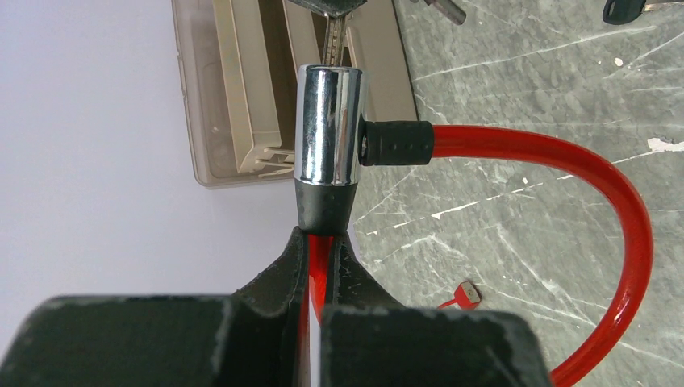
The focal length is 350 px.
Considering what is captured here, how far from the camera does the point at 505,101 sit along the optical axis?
0.411m

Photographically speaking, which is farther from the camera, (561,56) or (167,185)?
(167,185)

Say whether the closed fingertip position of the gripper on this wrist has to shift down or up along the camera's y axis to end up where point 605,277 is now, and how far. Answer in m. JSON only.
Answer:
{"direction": "down", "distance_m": 0.063}

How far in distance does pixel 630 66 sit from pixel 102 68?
32.03 inches

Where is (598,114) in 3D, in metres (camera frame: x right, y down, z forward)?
(0.242, -0.077, 0.324)

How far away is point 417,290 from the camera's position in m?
0.613

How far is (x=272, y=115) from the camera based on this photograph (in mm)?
530

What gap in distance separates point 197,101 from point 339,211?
65.3 cm

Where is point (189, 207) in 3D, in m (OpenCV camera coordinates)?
(-0.295, 0.023, 0.678)

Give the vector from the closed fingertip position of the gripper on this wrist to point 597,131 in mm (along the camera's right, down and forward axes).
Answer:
(249, -78, 177)

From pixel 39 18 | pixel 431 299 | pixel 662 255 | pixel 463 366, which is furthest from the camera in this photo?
pixel 39 18

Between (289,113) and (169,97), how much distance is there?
0.315 m

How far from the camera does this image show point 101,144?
638 millimetres

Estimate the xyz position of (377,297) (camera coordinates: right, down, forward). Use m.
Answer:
(0.008, 0.023, 0.078)

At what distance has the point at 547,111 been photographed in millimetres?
368

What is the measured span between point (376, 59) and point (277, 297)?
503 millimetres

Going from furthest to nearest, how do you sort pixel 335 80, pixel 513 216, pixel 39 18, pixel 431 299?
pixel 39 18
pixel 431 299
pixel 513 216
pixel 335 80

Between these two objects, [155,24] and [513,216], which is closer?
[513,216]

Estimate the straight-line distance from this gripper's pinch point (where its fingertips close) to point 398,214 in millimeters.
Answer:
503

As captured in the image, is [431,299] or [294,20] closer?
[294,20]

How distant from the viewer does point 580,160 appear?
13.3 centimetres

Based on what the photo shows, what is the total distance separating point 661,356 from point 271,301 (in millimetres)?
393

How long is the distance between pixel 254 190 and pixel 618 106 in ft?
2.011

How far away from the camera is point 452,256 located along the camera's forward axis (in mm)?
523

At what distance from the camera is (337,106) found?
0.111 meters

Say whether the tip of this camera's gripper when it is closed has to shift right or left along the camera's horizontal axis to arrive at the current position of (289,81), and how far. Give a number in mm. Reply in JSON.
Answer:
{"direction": "left", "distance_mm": 78}

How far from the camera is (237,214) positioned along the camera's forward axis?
0.713 metres
